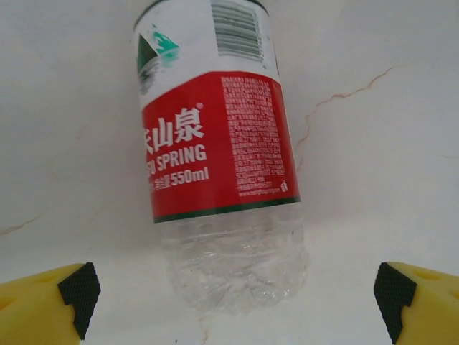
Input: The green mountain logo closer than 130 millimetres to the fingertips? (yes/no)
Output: yes
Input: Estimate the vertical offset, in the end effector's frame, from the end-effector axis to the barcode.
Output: 75 millimetres up
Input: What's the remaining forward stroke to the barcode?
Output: roughly 61 millimetres
